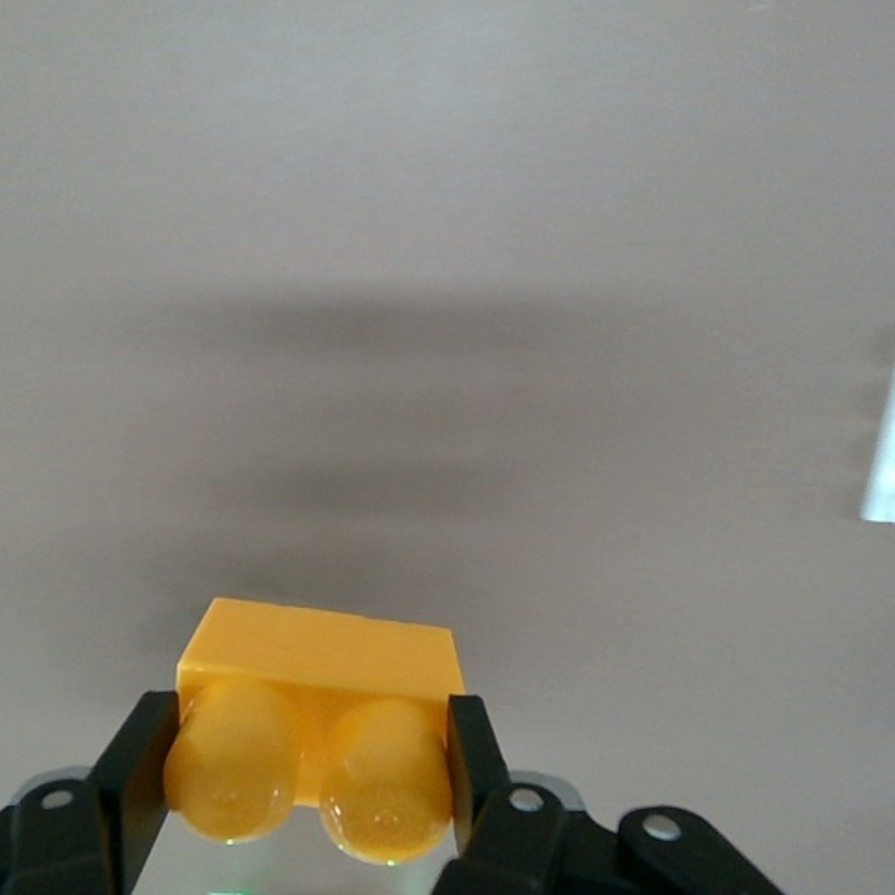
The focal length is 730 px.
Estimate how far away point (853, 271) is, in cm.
38.7
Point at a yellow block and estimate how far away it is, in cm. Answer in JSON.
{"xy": [312, 707], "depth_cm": 14.8}
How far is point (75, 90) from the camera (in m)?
0.371
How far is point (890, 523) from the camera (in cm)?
43.9
